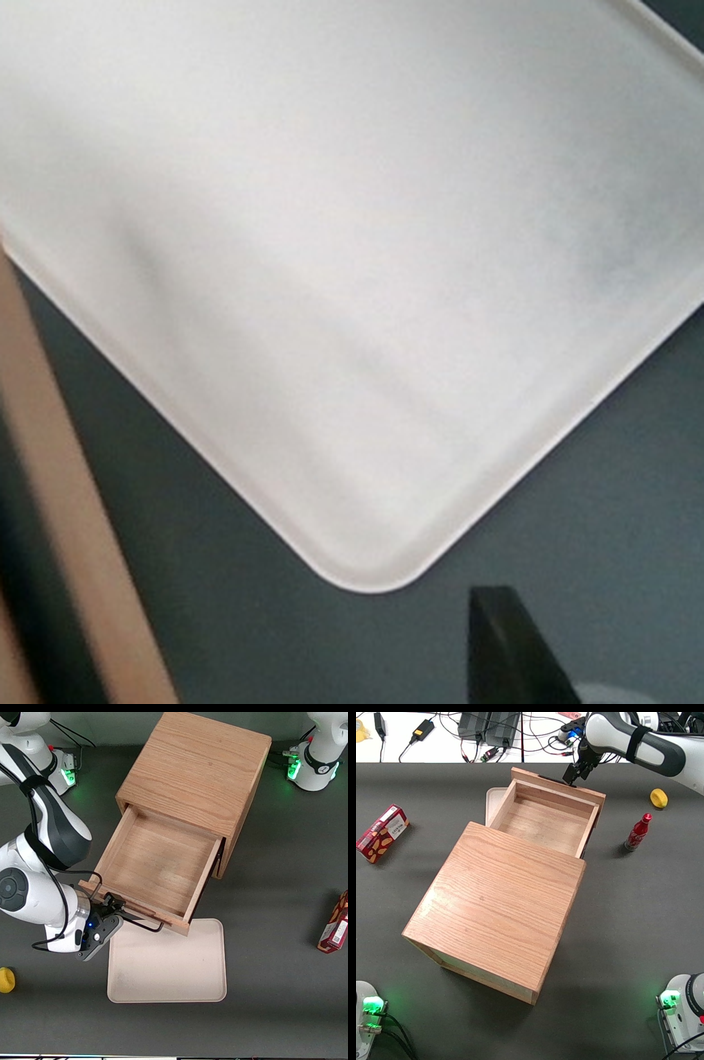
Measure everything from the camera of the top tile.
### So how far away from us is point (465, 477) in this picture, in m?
Looks like 0.390 meters.

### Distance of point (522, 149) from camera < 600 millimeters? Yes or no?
Yes

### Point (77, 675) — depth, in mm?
Roughly 154 millimeters.

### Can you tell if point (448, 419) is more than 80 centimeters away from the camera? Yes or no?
No

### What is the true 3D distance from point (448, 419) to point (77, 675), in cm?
My estimate is 25.3 centimeters.

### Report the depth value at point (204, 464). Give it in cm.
40.5 centimeters.

